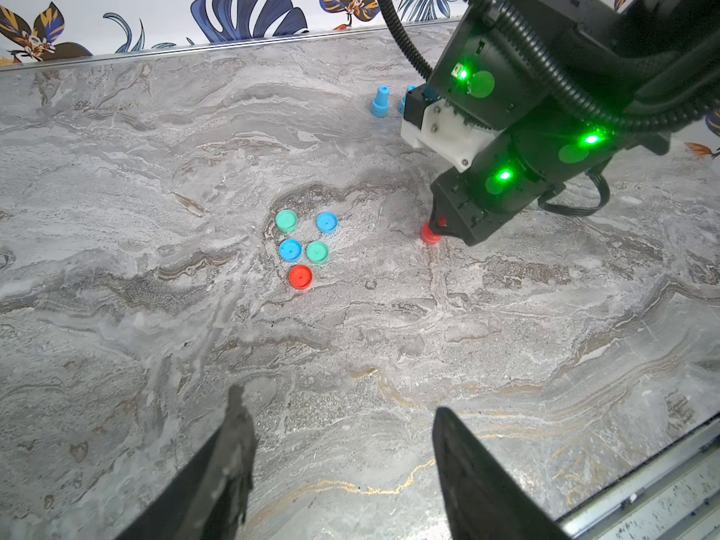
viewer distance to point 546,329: 366 millimetres
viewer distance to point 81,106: 398 millimetres
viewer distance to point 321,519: 263 millimetres
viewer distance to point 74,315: 292 millimetres
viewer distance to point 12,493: 235 millimetres
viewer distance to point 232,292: 326 millimetres
